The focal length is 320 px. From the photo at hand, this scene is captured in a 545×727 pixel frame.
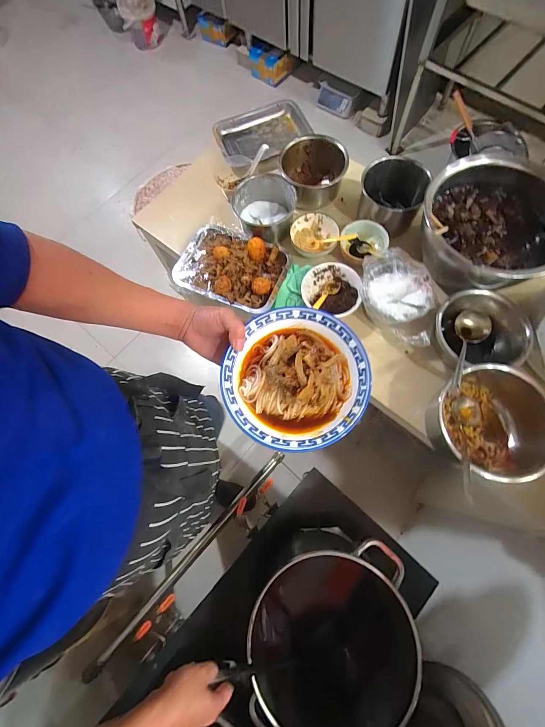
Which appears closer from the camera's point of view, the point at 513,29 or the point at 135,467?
the point at 135,467

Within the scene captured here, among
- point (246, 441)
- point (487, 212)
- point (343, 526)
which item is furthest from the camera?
point (246, 441)

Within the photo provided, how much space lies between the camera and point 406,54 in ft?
5.06

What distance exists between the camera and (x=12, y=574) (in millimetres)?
253

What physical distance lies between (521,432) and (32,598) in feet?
2.27

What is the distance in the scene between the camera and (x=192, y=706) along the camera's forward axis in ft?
1.41

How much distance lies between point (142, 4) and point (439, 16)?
68.20 inches

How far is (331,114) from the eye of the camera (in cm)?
200.7

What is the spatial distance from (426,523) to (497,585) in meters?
0.48

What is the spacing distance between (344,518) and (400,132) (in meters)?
2.07

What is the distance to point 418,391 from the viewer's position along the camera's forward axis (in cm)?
69.1

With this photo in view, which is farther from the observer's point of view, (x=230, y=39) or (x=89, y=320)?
(x=230, y=39)

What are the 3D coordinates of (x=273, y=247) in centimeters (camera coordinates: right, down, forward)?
(0.2, -27.5, 75.7)

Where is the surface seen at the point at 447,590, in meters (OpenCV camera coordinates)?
(0.472, 0.612, 0.856)

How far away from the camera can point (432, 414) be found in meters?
0.68

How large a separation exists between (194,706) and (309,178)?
1.05 meters

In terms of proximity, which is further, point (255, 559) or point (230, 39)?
point (230, 39)

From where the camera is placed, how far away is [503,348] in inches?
25.00

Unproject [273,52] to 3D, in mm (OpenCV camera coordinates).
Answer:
(4, -1861, 1904)

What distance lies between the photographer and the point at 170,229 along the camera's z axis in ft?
2.71

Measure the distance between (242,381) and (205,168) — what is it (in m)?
0.71

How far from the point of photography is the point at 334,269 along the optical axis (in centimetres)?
73.0

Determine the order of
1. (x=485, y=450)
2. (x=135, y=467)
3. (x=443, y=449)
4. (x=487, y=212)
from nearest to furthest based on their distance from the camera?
(x=135, y=467) < (x=485, y=450) < (x=487, y=212) < (x=443, y=449)
